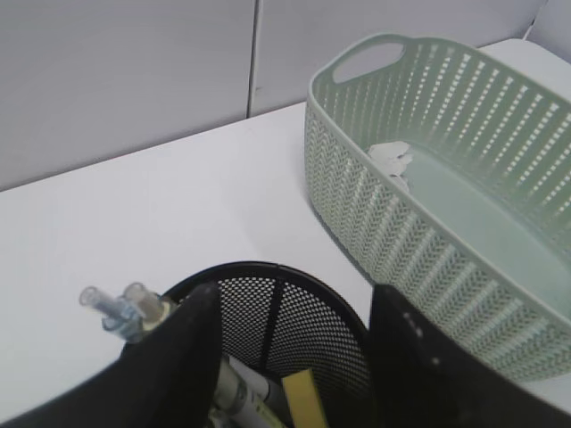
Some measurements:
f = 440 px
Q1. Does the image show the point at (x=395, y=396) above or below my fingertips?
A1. In the image, the point at (x=395, y=396) is below the fingertips.

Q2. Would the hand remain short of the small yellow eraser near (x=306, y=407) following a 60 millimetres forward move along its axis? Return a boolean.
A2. False

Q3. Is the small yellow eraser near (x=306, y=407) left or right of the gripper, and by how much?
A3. About 6 millimetres to the right, I think.

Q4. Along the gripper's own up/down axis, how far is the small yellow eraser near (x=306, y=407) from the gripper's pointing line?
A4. You need 62 millimetres down.

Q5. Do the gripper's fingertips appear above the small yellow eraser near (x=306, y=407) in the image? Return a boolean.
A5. True.

